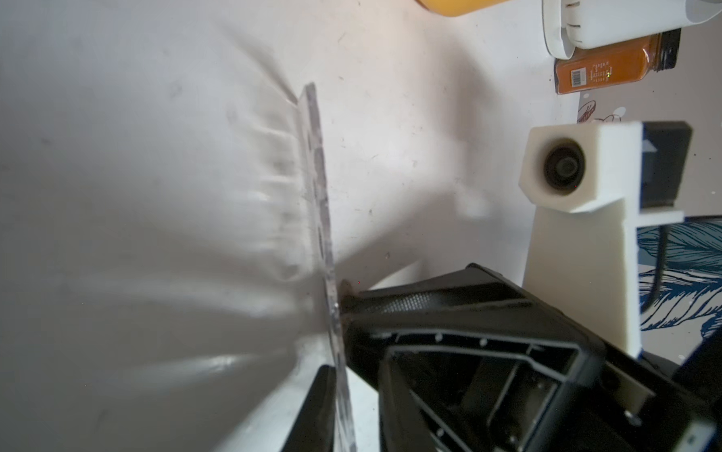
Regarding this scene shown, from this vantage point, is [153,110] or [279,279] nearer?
[153,110]

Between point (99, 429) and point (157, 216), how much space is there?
0.156ft

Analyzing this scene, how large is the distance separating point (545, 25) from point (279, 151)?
1.179 ft

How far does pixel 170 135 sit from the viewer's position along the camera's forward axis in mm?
63

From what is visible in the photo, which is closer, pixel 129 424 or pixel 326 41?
pixel 129 424

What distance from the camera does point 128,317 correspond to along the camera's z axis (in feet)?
0.208

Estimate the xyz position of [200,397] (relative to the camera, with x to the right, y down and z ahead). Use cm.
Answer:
(-4.6, 4.6, 7.8)

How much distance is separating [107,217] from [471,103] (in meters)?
0.188

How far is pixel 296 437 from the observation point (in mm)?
64

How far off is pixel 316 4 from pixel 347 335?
109 millimetres

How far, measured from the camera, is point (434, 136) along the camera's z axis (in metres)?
0.146

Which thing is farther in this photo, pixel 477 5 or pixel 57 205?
pixel 477 5

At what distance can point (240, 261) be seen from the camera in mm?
81

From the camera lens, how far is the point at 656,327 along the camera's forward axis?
511 millimetres

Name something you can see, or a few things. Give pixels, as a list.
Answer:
- clear ruler (318, 191)

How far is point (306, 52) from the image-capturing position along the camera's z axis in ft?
0.284

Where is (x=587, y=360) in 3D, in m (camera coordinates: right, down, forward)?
(0.074, 0.041, 0.090)

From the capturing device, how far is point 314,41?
0.288 feet
